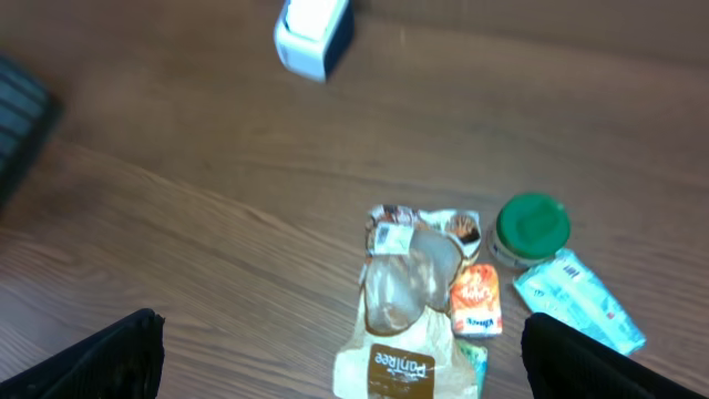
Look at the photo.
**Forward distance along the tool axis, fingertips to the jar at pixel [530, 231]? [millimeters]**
235

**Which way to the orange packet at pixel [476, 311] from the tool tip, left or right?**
right

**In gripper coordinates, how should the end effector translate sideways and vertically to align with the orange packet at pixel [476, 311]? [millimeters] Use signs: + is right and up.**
134, -202

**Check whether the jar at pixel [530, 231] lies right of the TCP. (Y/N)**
Y

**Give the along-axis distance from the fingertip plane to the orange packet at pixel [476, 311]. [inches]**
9.1

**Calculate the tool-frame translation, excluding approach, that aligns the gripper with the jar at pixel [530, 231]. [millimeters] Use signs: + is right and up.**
174, -104

